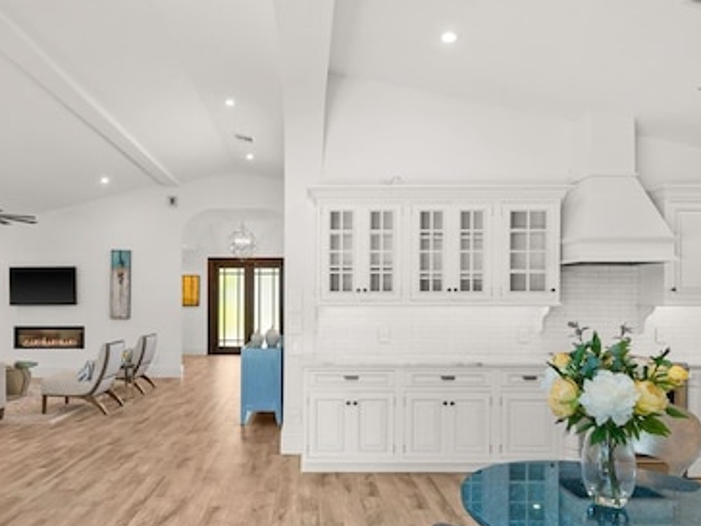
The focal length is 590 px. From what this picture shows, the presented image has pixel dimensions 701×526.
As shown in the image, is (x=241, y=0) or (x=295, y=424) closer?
(x=241, y=0)

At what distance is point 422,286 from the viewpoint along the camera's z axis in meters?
5.08

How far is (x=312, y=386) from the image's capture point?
477cm

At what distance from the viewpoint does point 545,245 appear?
5102 millimetres

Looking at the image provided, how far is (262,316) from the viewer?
45.7ft

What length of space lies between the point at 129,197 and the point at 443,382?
7534mm

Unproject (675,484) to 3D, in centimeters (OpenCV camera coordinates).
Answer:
(116, 80, 214)

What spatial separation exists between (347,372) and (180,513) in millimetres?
1679

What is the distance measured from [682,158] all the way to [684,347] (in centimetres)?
164

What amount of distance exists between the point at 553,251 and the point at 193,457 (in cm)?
363

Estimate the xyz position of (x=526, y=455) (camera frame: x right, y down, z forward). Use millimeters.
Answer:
(1418, 1569, 4769)

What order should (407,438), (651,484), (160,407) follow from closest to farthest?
(651,484)
(407,438)
(160,407)

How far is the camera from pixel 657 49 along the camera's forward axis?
386 centimetres

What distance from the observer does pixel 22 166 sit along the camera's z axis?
25.4 ft

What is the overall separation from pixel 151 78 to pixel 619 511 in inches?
209

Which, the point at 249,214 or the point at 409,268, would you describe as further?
the point at 249,214

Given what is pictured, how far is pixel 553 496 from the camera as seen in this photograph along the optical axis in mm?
1995

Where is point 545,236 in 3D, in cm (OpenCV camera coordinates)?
(164, -21, 510)

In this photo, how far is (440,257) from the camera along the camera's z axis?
200 inches

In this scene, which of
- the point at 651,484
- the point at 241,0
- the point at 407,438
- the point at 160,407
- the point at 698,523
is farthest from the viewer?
the point at 160,407

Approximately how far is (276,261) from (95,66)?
8.86 metres

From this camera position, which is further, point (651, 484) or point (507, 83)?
point (507, 83)

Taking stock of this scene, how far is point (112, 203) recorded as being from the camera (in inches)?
405
